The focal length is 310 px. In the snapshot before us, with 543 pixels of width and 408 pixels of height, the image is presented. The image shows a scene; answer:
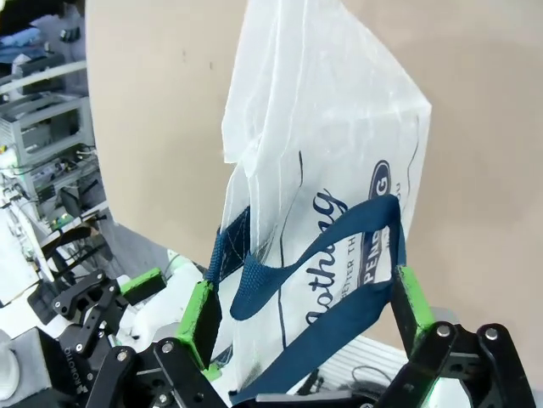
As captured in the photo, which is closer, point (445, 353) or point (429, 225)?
point (445, 353)

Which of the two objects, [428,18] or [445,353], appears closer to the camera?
[445,353]

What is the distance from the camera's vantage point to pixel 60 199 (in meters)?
2.11

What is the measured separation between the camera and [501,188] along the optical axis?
28.2 centimetres

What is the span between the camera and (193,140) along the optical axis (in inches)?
20.00

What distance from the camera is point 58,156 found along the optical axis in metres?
1.91

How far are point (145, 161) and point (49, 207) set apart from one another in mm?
2063

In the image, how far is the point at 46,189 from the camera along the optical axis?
1.94m

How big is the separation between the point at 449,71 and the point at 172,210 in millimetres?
538

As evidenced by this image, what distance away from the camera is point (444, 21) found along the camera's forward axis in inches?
9.76

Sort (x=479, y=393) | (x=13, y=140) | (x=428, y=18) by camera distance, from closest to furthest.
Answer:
(x=479, y=393)
(x=428, y=18)
(x=13, y=140)

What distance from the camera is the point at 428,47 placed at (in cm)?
27.1

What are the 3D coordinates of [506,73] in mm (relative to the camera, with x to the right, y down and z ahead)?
(255, -147, 231)

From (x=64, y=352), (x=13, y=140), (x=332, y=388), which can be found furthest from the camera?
(x=13, y=140)

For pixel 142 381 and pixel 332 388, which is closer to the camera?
pixel 142 381

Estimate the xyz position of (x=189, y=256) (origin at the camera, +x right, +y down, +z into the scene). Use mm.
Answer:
(-165, 93, 642)

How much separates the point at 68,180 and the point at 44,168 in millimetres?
249

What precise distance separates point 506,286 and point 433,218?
146 millimetres

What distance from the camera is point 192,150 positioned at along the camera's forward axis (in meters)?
0.52

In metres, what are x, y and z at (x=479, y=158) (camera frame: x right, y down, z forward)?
(0.239, -0.061, 0.286)

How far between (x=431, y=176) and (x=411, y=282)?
10.04 inches

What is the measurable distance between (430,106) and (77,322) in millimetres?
391

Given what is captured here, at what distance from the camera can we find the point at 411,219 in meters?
0.35
